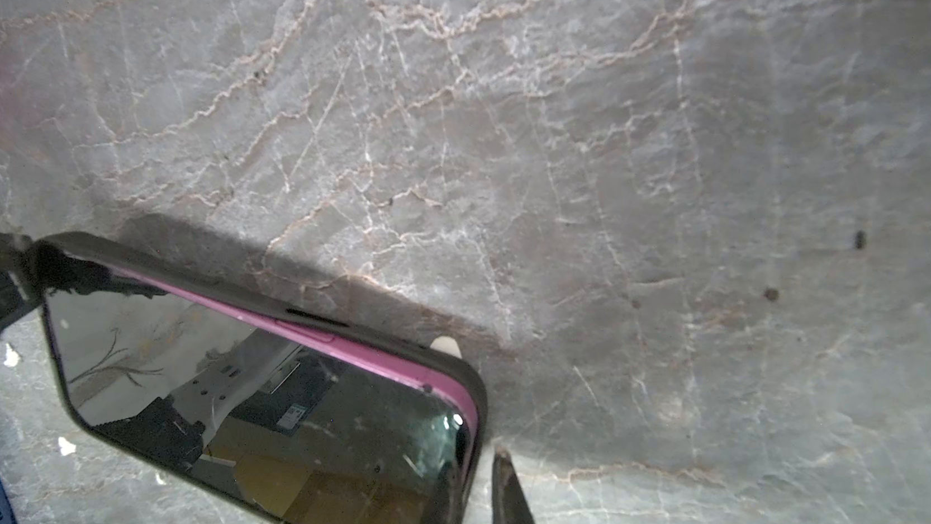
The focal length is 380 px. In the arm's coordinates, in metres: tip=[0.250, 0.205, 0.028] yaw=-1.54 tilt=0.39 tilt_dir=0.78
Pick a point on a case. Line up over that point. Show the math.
Case: pixel (215, 292)
Where the gripper would land: (481, 452)
Error right in the picture: about -0.078 m
Error up in the picture: about 0.039 m
Picture right, in the arm's axes = (cos(yaw), sin(yaw)) = (cos(-1.54), sin(-1.54)) = (0.031, -1.000)
Picture up, in the arm's axes = (-sin(yaw), cos(yaw)) = (1.000, 0.031)
Move = error right * picture right + error up * picture up = -0.078 * (0.031, -1.000) + 0.039 * (1.000, 0.031) = (0.037, 0.079) m
Goal = tip + move = (0.250, 0.205) + (0.037, 0.079) = (0.287, 0.284) m
Distance to move = sqrt(0.037^2 + 0.079^2) = 0.087 m
Lined up before moving (within 0.02 m)? 0.087 >= 0.02, so no
